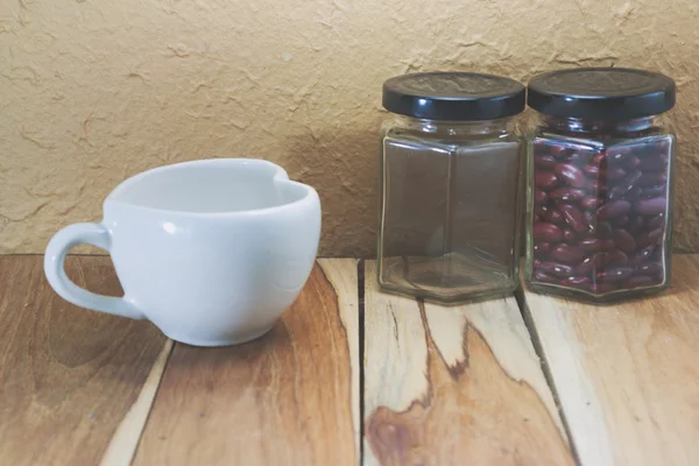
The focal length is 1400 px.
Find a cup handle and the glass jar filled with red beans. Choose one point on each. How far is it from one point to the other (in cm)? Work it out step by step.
Cup handle: pixel (68, 284), depth ≈ 55.7 cm
Glass jar filled with red beans: pixel (600, 184), depth ≈ 58.7 cm
Difference across the image ≈ 22.1 cm
Depth difference = 58.7 − 55.7 = 3.0 cm
Distance = √(difference across the image² + depth difference²) = √(22.1² + 3.0²) = 22.3 cm
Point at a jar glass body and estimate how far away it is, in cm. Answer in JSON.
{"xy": [450, 206], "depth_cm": 61.2}
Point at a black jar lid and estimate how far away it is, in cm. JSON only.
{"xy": [601, 93], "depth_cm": 57.4}
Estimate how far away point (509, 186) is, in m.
0.612
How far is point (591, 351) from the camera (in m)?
0.563
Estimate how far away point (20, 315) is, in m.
0.605
